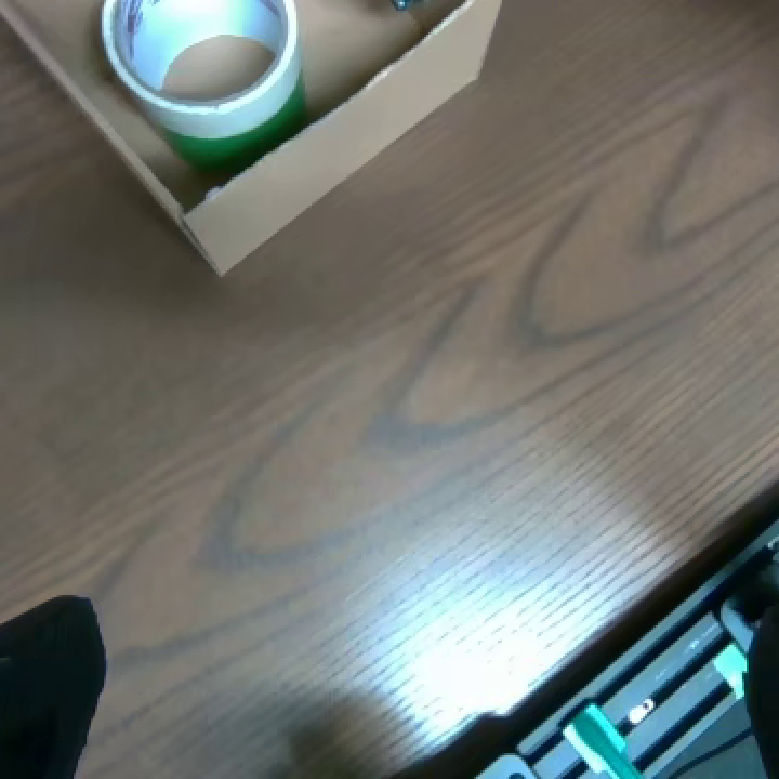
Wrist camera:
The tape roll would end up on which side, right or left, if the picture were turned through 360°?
left
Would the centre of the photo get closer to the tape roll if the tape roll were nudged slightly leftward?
no
